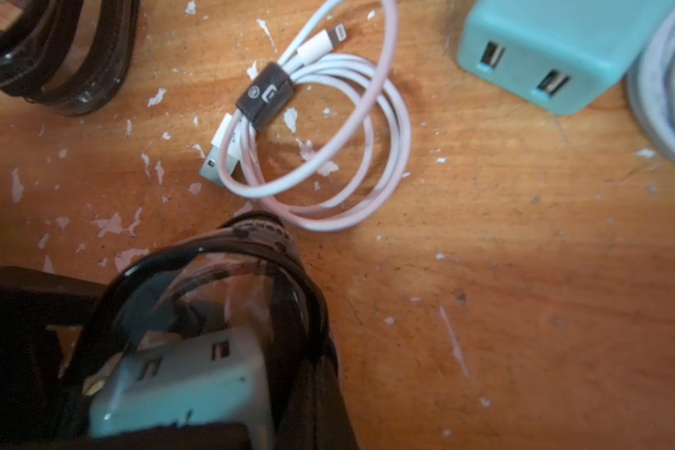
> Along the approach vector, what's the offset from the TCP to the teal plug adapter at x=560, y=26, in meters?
0.021 m more.
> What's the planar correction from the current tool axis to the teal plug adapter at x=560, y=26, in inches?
It's 2.4 in right and 3.7 in up.
